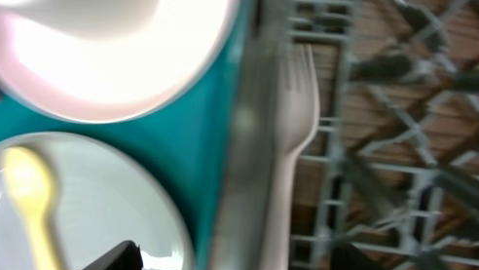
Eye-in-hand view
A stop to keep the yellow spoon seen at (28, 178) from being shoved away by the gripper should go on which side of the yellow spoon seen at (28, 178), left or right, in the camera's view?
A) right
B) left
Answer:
B) left
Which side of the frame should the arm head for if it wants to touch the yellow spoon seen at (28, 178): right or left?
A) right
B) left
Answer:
B) left
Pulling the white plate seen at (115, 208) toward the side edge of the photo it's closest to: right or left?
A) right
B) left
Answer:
B) left
